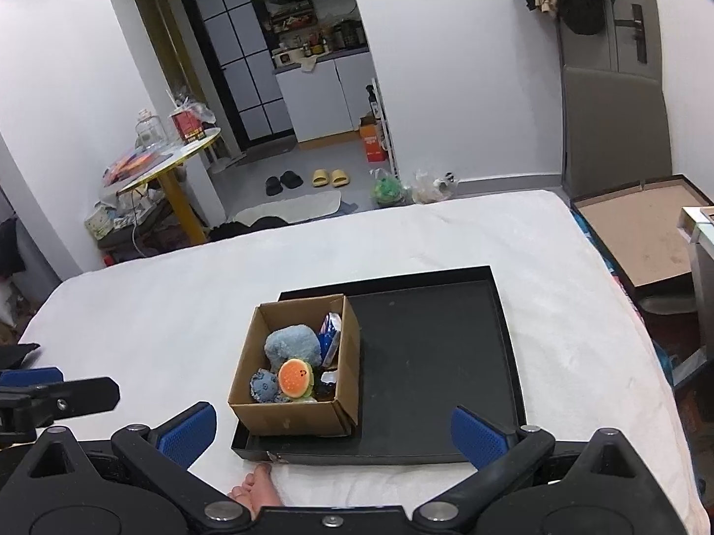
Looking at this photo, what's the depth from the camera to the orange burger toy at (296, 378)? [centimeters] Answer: 50.4
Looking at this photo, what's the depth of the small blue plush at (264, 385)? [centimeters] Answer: 53.8
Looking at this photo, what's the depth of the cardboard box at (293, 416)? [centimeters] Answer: 46.0
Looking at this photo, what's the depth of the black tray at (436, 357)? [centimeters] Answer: 55.1
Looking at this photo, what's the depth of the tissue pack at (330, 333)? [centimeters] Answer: 54.9
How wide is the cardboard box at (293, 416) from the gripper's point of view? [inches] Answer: 6.9
